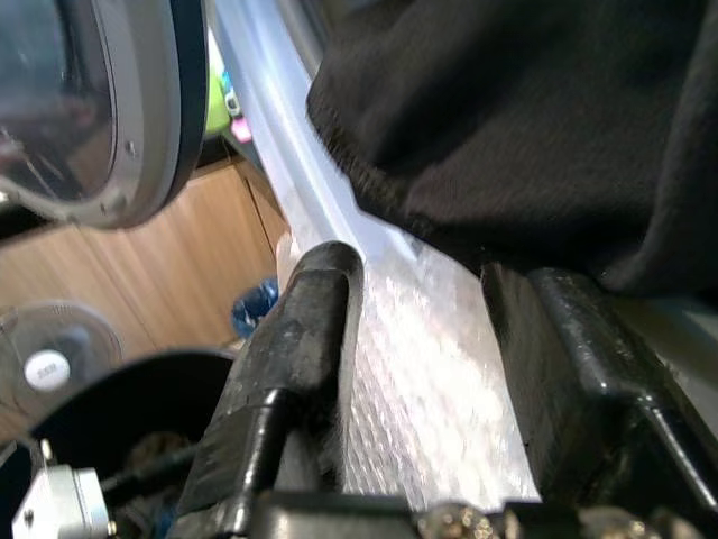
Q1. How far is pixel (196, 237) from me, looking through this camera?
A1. 42.6 inches

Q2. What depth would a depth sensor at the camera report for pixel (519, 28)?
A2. 2.9 inches

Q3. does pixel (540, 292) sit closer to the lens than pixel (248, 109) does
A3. yep

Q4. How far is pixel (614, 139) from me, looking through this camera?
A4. 2.8 inches

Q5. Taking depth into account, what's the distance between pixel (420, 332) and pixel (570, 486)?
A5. 3.6 inches

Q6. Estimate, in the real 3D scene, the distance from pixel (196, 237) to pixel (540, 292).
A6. 43.2 inches

